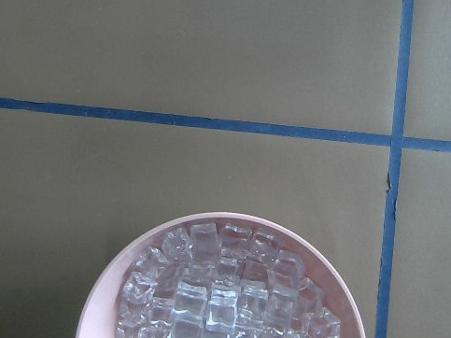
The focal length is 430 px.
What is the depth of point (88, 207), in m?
0.400
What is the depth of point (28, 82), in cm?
40.9
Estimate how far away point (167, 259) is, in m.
0.340
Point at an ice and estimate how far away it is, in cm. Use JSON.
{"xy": [176, 246], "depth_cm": 33.8}
